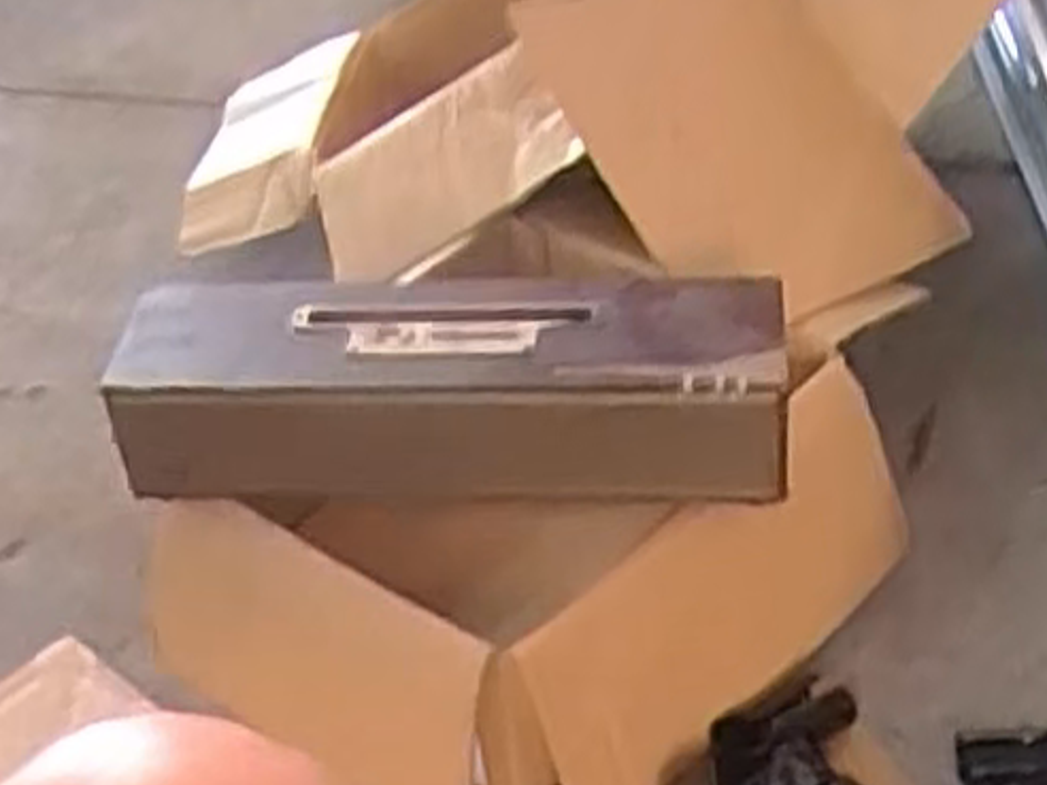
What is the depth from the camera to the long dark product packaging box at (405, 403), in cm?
88.3
